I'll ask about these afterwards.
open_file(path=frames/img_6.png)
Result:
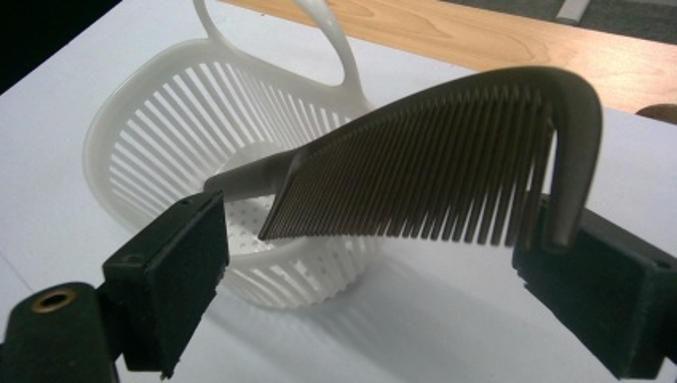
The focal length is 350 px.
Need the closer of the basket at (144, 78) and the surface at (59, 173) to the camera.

the basket at (144, 78)

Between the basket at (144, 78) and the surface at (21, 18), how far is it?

857 mm

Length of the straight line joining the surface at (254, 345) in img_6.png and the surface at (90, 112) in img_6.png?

279 mm

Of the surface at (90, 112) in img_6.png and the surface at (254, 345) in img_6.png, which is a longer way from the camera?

the surface at (90, 112) in img_6.png

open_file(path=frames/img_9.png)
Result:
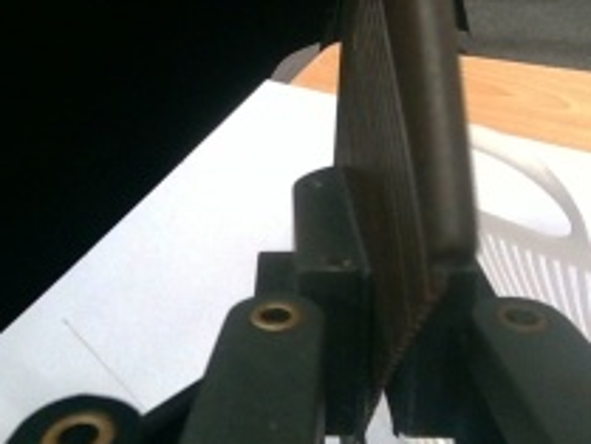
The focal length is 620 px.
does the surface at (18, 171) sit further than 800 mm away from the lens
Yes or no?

yes

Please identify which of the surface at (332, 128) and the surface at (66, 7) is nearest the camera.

the surface at (332, 128)

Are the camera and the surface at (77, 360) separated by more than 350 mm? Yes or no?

yes

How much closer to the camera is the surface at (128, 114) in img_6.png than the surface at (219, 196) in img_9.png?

358 mm

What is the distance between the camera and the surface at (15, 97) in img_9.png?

1030 mm

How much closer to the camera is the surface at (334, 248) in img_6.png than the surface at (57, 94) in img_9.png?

938 mm

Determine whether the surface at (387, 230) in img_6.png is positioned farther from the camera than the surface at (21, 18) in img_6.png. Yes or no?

no

